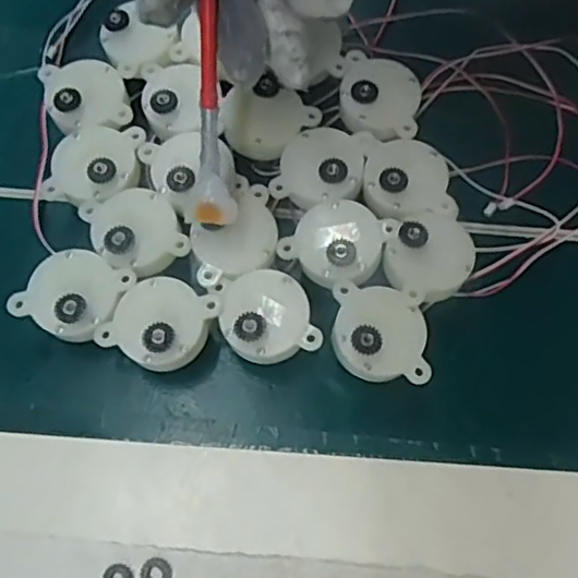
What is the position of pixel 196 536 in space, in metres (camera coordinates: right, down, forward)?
(-0.032, 0.086, 0.245)

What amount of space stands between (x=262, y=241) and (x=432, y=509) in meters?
0.11

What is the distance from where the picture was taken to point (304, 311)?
9.72 inches

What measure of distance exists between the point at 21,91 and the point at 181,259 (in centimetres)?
12.1

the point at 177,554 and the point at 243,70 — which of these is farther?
the point at 177,554

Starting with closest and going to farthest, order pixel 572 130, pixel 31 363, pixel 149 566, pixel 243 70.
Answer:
pixel 243 70 → pixel 149 566 → pixel 31 363 → pixel 572 130

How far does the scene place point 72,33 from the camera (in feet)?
1.02

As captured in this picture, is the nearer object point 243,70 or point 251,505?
point 243,70

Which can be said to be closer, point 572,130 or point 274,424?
point 274,424

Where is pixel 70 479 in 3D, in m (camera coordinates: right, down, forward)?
(-0.079, 0.068, 0.250)

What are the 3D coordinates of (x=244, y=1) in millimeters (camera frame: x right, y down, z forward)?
(-14, -91, 216)

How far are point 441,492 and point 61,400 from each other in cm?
14.4

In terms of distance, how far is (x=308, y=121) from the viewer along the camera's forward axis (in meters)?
0.27

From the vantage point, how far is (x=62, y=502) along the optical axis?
247mm

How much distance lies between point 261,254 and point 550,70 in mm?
157

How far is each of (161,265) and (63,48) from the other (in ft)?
0.42

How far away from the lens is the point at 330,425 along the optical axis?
25.9 cm

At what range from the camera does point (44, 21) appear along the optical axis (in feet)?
1.02

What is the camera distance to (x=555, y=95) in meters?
0.30

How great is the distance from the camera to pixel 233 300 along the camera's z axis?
248mm

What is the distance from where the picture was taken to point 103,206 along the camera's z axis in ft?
0.86

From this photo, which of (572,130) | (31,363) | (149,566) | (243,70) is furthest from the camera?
(572,130)
